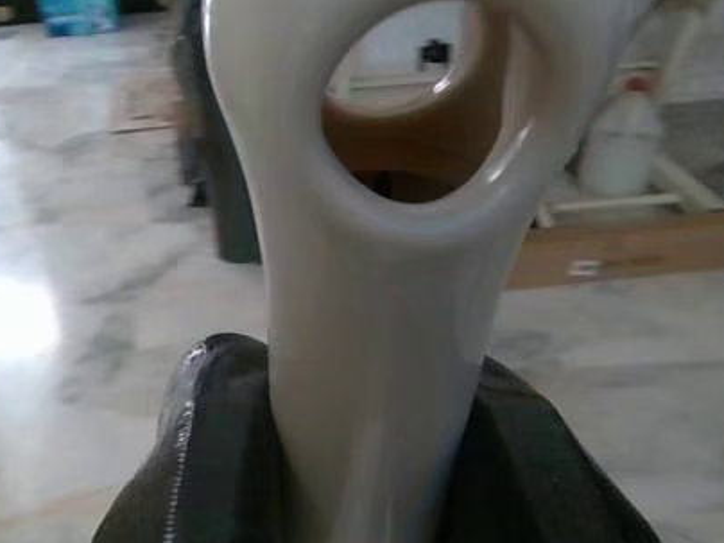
estimated depth of the broom handle @ 386,255 (centimetres)	5.8
measured depth of pixel 249,477 (centimetres)	6.5
pixel 466,366 depth value (centimetres)	6.8
pixel 438,430 depth (centimetres)	7.0
the broom handle @ 386,255 to pixel 249,477 straight line (centimetres)	2.4
pixel 500,438 camera range (centimetres)	7.2
